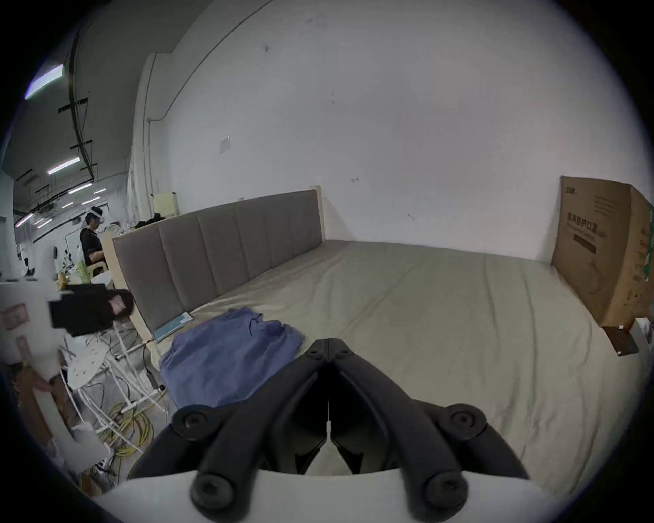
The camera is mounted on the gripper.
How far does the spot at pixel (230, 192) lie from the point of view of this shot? 181.3 centimetres or so.
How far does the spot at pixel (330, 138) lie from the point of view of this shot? 107.1 centimetres or so.
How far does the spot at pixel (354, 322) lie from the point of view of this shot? 50.3 centimetres or so.
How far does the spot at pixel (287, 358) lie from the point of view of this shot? 39.3 centimetres or so.
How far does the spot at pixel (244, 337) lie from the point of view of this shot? 45.7 centimetres or so.
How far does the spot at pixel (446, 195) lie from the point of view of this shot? 86.0 centimetres or so.
